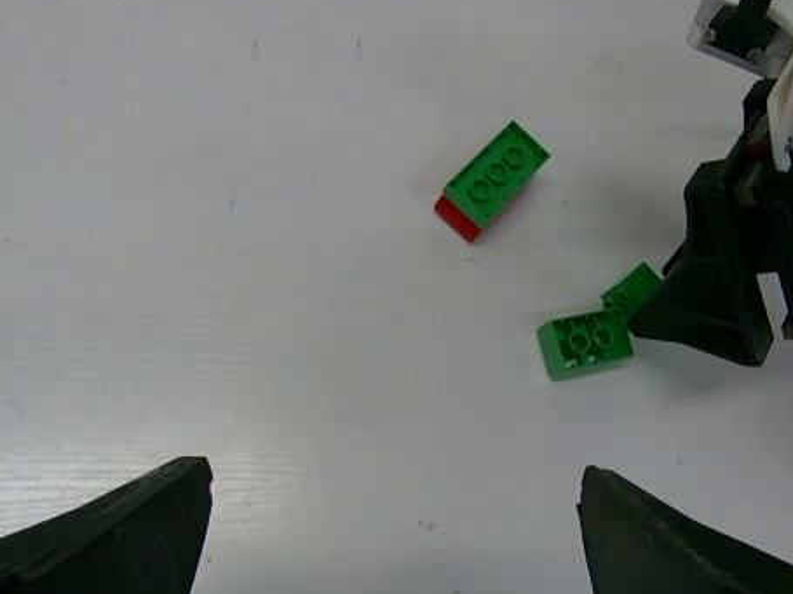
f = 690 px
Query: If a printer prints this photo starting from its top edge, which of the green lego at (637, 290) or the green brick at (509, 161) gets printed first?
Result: the green brick
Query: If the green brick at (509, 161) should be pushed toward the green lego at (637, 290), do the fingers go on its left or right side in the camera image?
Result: left
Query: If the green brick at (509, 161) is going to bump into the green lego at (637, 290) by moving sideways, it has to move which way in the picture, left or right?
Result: right
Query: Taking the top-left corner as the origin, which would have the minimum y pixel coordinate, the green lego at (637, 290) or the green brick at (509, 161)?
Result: the green brick
